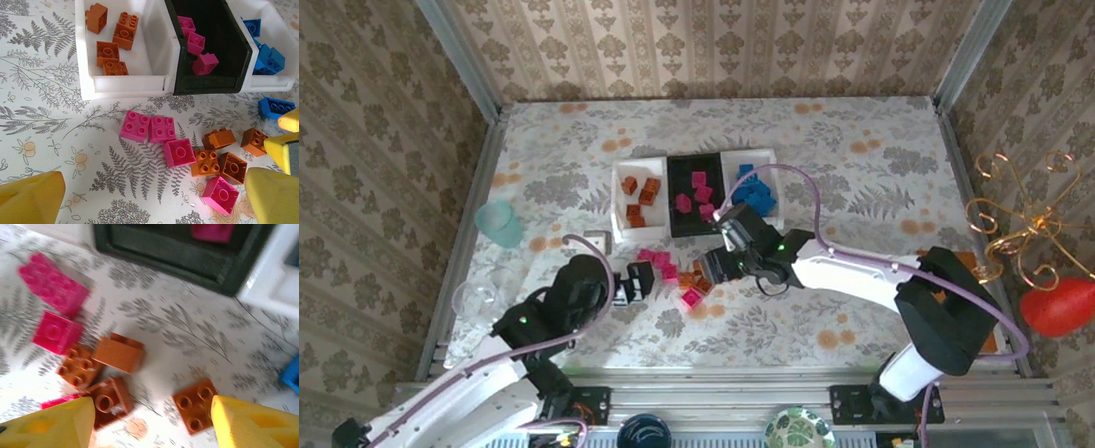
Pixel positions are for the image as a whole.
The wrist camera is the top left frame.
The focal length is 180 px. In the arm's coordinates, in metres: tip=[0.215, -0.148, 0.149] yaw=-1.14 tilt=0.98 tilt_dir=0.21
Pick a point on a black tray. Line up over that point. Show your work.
Black tray: pixel (205, 85)
Spot straight below the gripper: (118, 196)
Offset right in the picture ≈ 0.112 m
Offset up in the picture ≈ 0.148 m
Picture right, in the arm's axes = (cos(yaw), sin(yaw)) = (cos(-1.14), sin(-1.14)) = (0.418, -0.909)
Picture up, in the arm's axes = (-sin(yaw), cos(yaw)) = (0.909, 0.418)
Move = offset right × picture right + offset up × picture up = 0.112 × (0.418, -0.909) + 0.148 × (0.909, 0.418) = (0.181, -0.040) m
Goal = tip + move = (0.215, -0.148) + (0.181, -0.040) = (0.396, -0.188) m
Length of the move = √(0.181² + (-0.040)²) = 0.185 m
Lined up already (within 0.02 m)? 0.185 ≥ 0.02, so no
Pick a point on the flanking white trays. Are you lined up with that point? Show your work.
Flanking white trays: pixel (126, 84)
Spot straight below the gripper: (118, 196)
Offset right in the picture ≈ -0.005 m (measured parallel to the ground, though from here the point appears right of the landing spot)
Offset up in the picture ≈ 0.125 m
Picture right, in the arm's axes = (cos(yaw), sin(yaw)) = (cos(-1.14), sin(-1.14)) = (0.418, -0.909)
Picture up, in the arm's axes = (-sin(yaw), cos(yaw)) = (0.909, 0.418)
Move = offset right × picture right + offset up × picture up = -0.005 × (0.418, -0.909) + 0.125 × (0.909, 0.418) = (0.112, 0.057) m
Goal = tip + move = (0.215, -0.148) + (0.112, 0.057) = (0.327, -0.091) m
Length of the move = √(0.112² + 0.057²) = 0.126 m
Lined up (within 0.02 m)? 0.126 ≥ 0.02, so no
